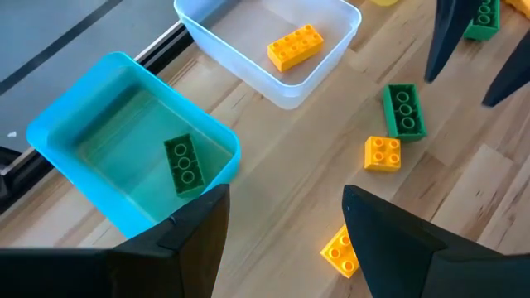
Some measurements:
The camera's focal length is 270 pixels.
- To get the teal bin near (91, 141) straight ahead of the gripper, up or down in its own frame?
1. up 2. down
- 2
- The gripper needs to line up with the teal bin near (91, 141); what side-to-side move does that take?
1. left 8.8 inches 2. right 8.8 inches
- 1
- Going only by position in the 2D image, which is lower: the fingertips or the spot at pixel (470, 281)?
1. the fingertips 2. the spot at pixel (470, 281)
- 2
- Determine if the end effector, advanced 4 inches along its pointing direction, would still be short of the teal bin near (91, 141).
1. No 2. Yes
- 2
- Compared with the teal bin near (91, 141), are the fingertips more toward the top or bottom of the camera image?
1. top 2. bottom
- 2
